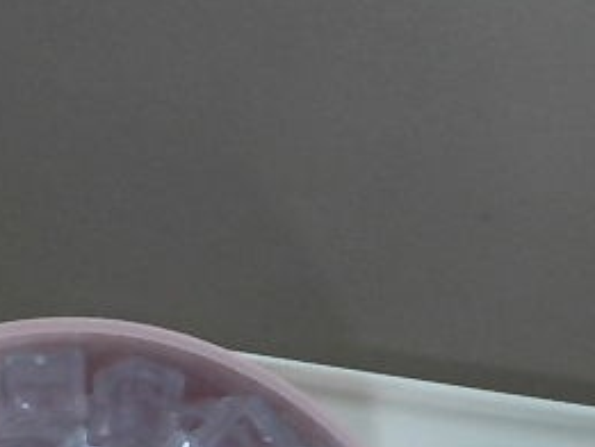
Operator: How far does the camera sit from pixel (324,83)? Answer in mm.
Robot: 371 mm
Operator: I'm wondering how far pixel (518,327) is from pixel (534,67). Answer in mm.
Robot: 88 mm
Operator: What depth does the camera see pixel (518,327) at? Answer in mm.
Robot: 369 mm
